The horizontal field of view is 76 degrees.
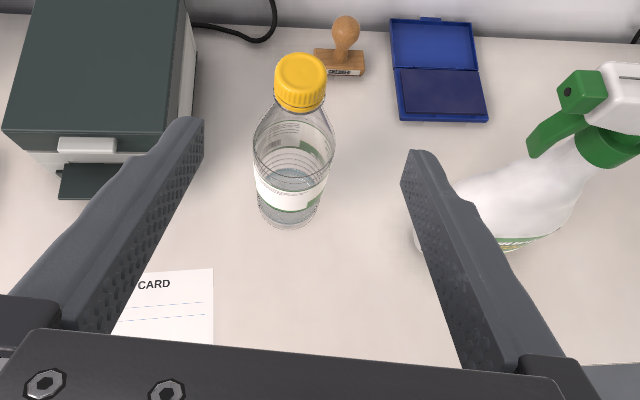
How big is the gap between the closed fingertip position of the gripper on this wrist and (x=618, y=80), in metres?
0.152

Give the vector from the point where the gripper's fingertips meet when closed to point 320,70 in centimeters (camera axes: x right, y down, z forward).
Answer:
(0.6, -5.7, 7.5)

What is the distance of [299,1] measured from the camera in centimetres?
50.7

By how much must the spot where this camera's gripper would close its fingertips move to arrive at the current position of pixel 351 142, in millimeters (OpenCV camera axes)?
(42, -47, 309)

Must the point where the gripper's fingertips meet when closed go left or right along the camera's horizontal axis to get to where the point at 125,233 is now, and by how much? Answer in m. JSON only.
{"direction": "left", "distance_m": 0.040}

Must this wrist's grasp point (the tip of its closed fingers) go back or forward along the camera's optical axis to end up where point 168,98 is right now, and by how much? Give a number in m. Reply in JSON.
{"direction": "forward", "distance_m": 0.183}

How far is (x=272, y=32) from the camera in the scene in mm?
491

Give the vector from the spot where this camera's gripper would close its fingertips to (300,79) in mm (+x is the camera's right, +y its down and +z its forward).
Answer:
(-6, -50, 71)

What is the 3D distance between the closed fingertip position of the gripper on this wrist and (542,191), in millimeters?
200

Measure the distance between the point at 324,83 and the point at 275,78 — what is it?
2.9 cm

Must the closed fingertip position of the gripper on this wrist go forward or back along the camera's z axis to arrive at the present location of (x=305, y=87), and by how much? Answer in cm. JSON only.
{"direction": "forward", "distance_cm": 7.0}

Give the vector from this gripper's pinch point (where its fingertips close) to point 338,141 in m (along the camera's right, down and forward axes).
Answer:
(0.027, -0.048, 0.307)

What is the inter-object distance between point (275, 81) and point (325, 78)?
0.097ft

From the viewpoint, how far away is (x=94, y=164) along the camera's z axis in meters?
0.380

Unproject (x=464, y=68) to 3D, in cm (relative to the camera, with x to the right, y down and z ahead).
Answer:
(18.6, -16.9, 53.1)

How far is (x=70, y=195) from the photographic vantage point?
367 mm

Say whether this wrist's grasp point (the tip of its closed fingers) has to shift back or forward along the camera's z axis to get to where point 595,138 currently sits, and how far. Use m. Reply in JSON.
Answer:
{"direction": "forward", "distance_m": 0.071}

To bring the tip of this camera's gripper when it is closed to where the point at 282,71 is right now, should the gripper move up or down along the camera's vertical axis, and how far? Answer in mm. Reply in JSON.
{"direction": "up", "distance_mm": 55}

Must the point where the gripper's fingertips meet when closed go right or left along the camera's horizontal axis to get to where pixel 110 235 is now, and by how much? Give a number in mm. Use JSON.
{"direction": "left", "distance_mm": 42}

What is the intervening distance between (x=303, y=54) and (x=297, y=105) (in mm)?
30
